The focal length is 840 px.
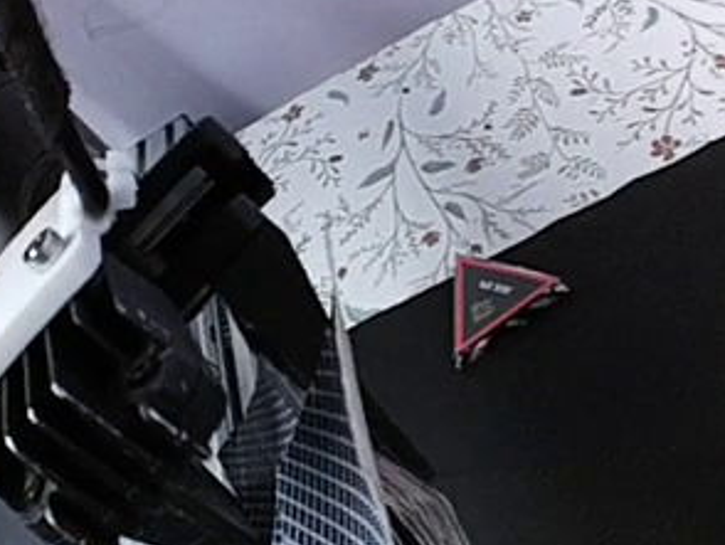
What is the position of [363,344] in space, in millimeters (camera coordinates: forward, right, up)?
(454, 1, -39)

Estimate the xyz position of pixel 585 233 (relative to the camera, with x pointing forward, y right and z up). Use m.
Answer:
(0.428, 0.116, 0.020)

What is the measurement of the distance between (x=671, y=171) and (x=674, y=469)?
17.1 centimetres

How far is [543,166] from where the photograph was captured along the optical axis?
47.2 centimetres

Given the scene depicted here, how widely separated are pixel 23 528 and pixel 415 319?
0.925 feet

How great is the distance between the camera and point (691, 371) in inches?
13.88

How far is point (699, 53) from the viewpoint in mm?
468

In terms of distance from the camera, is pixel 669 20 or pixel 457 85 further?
pixel 457 85

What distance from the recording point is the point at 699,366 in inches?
13.85

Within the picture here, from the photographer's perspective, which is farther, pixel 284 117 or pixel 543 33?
pixel 284 117

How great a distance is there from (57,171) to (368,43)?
0.543 m

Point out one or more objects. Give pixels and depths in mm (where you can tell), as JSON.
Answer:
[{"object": "single card", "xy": [341, 521]}, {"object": "red triangle marker", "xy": [504, 299], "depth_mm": 414}]

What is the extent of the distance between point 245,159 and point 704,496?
0.786 feet

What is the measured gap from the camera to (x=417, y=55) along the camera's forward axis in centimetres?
59.9

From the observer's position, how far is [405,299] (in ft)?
1.504

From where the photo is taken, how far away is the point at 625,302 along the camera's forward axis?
39.1 cm

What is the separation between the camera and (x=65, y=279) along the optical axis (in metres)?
0.118

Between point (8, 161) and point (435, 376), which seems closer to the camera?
point (8, 161)
